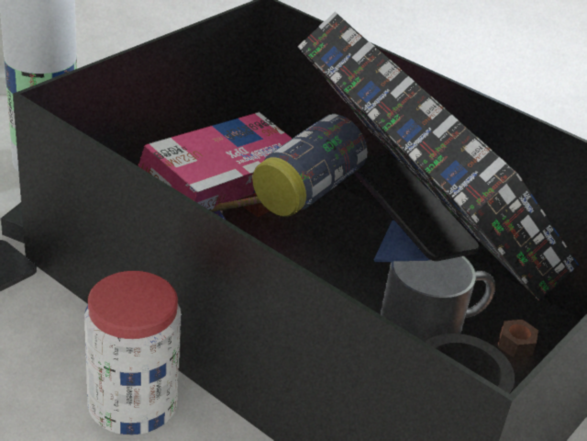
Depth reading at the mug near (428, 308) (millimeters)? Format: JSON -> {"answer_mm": 1036}
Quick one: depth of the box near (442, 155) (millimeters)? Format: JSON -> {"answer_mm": 859}
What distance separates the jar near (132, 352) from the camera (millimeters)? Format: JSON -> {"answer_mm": 891}
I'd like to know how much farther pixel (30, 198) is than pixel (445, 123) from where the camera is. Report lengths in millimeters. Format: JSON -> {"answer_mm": 222}
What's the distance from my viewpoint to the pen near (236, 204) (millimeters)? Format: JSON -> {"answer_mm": 1137}
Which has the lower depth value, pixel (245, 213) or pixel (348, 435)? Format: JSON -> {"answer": "pixel (348, 435)"}
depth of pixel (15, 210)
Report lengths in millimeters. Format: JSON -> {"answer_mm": 1186}
